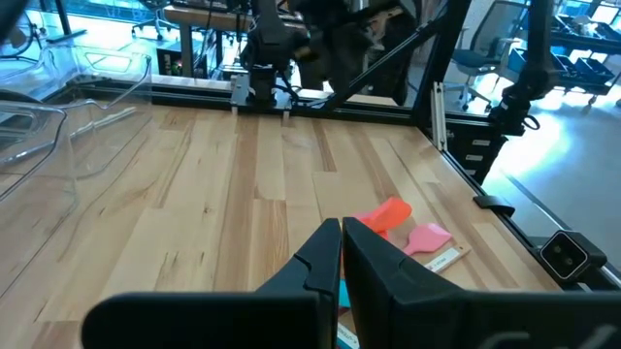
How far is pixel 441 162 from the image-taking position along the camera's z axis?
0.598 metres

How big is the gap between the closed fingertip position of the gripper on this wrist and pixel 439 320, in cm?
6.8

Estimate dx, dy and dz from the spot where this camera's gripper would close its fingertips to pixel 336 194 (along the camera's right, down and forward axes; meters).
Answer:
(0.025, 0.006, 0.354)

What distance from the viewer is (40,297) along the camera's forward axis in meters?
0.271

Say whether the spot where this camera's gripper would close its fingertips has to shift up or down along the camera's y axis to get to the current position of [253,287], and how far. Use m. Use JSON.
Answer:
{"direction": "down", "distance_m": 0.090}

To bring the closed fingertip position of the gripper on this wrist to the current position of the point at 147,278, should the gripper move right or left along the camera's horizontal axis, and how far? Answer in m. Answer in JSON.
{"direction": "left", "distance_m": 0.169}

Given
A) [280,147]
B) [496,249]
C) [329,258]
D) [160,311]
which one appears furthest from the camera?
[280,147]

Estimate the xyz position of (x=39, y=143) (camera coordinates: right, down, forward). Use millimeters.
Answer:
(-326, -40, 371)

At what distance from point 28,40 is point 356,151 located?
382.4 centimetres

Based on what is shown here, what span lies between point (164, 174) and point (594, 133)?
4.603 meters

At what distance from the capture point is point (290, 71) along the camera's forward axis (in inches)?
26.05

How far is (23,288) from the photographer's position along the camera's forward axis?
276mm

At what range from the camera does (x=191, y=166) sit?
0.470 m

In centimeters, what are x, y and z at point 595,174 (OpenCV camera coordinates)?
(238.8, -2.1, 262.4)

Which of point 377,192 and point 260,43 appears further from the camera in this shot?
point 260,43

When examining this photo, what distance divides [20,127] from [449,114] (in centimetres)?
79.6

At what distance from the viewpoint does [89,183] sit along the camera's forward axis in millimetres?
405

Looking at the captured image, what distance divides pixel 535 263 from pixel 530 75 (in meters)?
0.483

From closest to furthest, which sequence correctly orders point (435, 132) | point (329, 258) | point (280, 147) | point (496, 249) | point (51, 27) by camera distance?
point (329, 258) → point (496, 249) → point (280, 147) → point (435, 132) → point (51, 27)

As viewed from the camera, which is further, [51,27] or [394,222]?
[51,27]

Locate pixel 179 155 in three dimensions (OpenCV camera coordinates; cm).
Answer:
(-20.9, -3.4, 49.1)

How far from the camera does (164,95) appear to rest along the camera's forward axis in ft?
2.128

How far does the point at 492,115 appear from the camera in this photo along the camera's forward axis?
2.577 ft

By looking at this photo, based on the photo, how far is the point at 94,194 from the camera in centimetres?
38.9

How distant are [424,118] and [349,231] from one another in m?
0.674

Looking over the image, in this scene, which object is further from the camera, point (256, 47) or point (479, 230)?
point (256, 47)

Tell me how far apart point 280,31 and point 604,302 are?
2.073ft
